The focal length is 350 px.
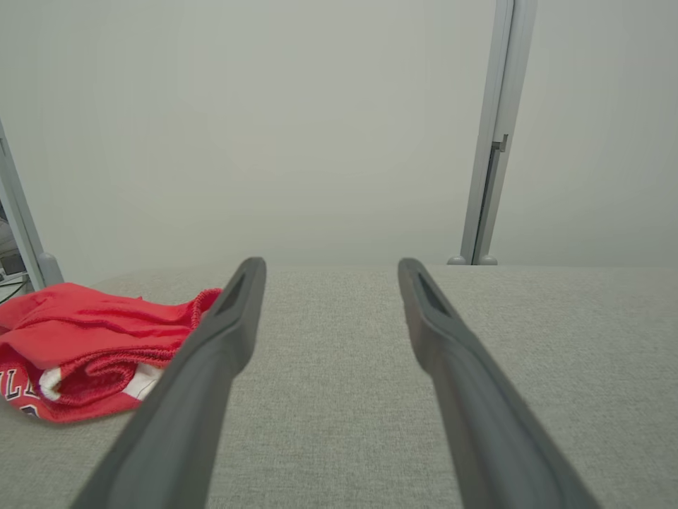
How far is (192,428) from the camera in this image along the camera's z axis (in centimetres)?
6.1

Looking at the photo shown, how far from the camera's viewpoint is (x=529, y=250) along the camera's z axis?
0.76 m

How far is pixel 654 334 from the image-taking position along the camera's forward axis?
0.32 meters

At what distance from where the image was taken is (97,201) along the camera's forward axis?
2.436ft

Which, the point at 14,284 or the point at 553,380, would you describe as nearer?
the point at 553,380

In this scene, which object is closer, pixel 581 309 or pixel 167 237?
pixel 581 309

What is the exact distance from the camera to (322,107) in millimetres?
641

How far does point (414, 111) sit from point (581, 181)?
0.37 meters

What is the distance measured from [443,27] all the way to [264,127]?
0.37m

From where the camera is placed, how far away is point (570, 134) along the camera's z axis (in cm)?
64.3

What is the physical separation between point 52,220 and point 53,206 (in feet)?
0.11

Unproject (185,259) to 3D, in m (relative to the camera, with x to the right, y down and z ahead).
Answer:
(-0.352, 0.011, 0.793)

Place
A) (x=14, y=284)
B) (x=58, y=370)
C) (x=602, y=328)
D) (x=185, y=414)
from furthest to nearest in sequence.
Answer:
(x=14, y=284)
(x=602, y=328)
(x=58, y=370)
(x=185, y=414)

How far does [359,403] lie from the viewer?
25.8 centimetres

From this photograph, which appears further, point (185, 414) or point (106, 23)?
point (106, 23)

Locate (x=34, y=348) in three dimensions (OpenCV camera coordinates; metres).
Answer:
(-0.228, 0.071, 0.254)

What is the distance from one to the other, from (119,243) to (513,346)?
2.700ft

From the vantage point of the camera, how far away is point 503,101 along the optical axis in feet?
2.06

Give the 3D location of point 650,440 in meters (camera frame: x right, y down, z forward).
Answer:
(0.209, 0.125, 0.222)

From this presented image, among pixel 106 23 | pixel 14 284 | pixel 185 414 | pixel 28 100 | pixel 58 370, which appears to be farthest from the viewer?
pixel 14 284

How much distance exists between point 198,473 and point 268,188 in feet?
2.25

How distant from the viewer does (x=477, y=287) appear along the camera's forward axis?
15.96 inches

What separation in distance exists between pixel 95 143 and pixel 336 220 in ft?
1.69
